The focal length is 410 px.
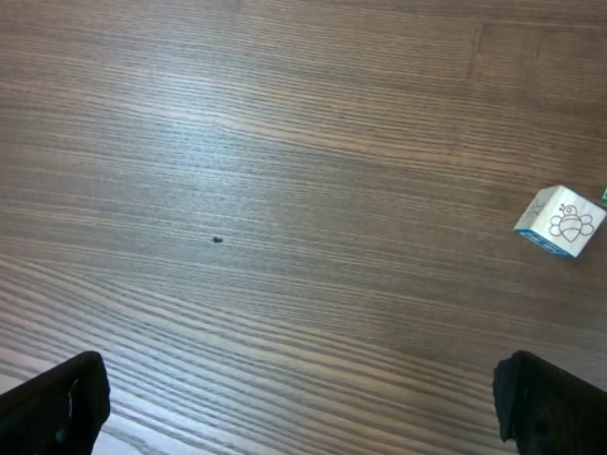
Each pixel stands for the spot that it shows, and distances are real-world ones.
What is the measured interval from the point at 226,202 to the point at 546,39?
0.233m

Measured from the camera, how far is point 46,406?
74 mm

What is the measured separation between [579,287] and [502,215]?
6.4 cm

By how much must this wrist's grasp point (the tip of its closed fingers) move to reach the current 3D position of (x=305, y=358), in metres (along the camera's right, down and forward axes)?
(0.001, 0.055, 0.184)

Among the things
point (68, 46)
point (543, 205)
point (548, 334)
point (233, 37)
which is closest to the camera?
point (543, 205)

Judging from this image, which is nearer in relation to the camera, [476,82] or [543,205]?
[543,205]

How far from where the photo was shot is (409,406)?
0.268 metres

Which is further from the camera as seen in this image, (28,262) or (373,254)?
(28,262)

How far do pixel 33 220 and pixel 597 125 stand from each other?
39.8 centimetres

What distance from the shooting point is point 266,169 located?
28.4cm

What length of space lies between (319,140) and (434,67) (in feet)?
0.290

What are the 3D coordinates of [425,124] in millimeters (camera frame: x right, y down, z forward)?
(80, -67, 267)

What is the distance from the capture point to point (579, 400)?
0.231ft

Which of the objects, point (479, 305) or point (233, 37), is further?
point (233, 37)

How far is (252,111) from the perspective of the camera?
0.286 meters

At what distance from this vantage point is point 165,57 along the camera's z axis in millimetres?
297

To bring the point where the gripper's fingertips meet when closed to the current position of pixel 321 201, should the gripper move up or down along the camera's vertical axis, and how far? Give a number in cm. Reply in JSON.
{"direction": "up", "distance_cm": 5.1}

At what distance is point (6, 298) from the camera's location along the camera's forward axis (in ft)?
1.042

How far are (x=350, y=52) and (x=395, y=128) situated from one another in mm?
60

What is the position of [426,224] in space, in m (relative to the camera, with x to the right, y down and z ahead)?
(0.080, -0.002, 0.266)

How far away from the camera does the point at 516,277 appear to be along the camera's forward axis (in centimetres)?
25.7

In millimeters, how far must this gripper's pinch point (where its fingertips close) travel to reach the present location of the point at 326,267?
183

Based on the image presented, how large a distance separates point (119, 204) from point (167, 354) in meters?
0.115

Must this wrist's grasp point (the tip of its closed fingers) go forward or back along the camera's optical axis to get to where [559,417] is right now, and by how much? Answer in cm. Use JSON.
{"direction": "back", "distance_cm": 1.9}

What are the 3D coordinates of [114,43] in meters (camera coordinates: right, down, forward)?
(-0.140, -0.136, 0.304)

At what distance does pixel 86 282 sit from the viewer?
1.005ft

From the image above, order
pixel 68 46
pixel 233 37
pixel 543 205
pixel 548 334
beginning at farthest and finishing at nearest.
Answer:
pixel 68 46, pixel 233 37, pixel 548 334, pixel 543 205
